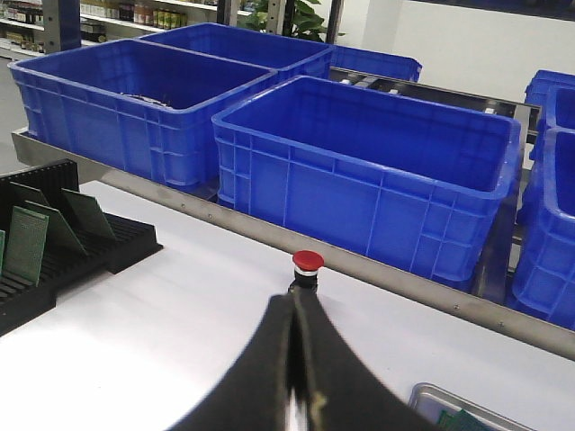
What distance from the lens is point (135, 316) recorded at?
1.709 ft

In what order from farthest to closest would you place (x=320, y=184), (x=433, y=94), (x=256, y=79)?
(x=433, y=94)
(x=256, y=79)
(x=320, y=184)

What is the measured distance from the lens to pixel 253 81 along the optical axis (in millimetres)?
851

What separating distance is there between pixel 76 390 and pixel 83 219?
25.1cm

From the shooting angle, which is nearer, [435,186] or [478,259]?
[435,186]

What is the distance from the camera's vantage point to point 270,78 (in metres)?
0.893

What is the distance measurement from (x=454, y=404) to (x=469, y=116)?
1.678 ft

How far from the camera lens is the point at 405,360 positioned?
0.515 m

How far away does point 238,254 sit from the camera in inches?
26.54

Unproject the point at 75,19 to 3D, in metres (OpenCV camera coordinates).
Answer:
(-0.469, -0.434, 0.976)

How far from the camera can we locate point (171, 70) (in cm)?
105.4

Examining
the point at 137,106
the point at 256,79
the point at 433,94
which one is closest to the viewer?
the point at 137,106

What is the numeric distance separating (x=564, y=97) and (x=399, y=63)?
121.1 centimetres

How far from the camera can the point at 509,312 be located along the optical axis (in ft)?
1.887

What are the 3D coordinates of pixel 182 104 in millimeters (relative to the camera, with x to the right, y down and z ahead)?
(-257, -270, 1077)

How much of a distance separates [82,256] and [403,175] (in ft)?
1.361

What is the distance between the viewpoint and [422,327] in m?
0.571

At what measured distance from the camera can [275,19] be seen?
175.4 cm

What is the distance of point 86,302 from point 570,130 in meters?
0.772

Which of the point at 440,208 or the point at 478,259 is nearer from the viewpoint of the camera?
the point at 440,208

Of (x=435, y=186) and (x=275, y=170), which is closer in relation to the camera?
(x=435, y=186)

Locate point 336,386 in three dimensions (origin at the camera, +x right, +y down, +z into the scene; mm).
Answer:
(8, 28, 73)

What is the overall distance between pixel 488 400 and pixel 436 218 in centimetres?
21.5
